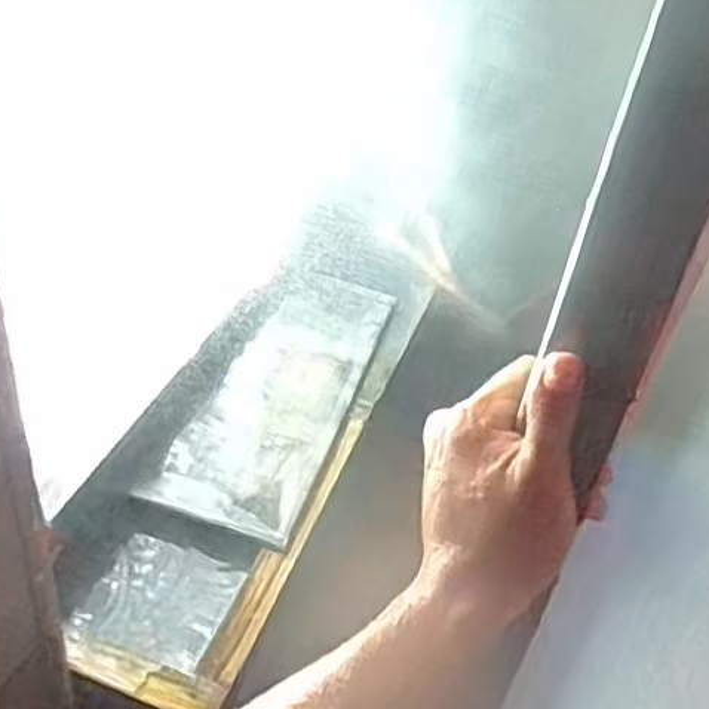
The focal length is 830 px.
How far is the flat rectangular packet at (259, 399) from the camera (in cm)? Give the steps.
Opposite edges: (326, 274), (206, 524)
Real span ≈ 27.6 cm
Apparent span = √((326 − 206)² + (524 − 274)²) = 277 px
Distance from the camera = focal length × real span / apparent span = 830 × 27.6 / 277 = 82.7 cm
